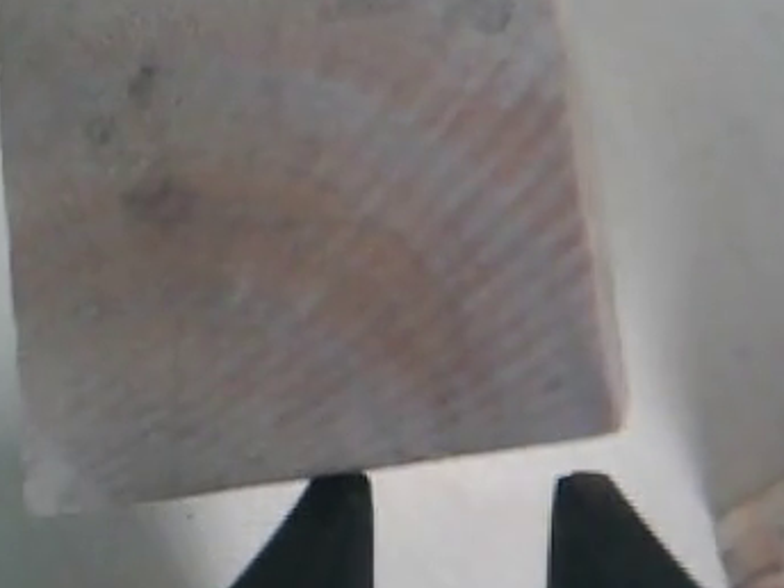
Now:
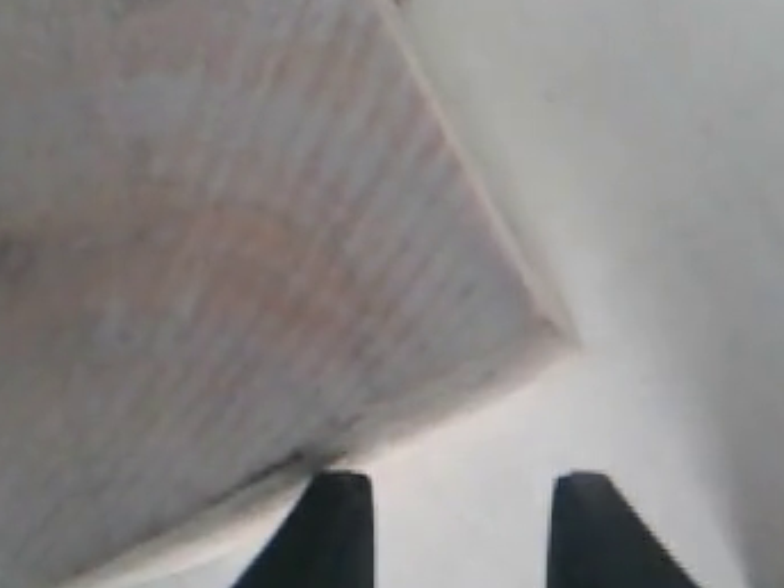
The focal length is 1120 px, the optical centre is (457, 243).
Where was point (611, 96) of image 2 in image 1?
[660, 12]
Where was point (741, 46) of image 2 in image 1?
out of view
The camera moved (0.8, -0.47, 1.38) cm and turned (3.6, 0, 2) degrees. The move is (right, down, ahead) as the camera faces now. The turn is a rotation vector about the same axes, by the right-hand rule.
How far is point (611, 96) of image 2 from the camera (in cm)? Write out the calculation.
Same point in image 1: (660, 12)
Lens distortion: small
With the camera's turn undone = (660, 12) rotated by (-3.6, 0, -2) degrees = (651, 78)
Disparity in x = 651 - 611 = 40 px
Pixels from centre = 651 - 457 = 194 px
Depth = (focal length * move right - pixels from centre * move ahead) / disparity = (1120 * 0.8 - 194 * 1.38) / 40 = (896 - 267.72) / 40 = 628.28 / 40 = 15.7 cm
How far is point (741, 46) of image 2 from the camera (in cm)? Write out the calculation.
Same point in image 1: out of view, so can't triangulate
Depth: about 15.6 cm
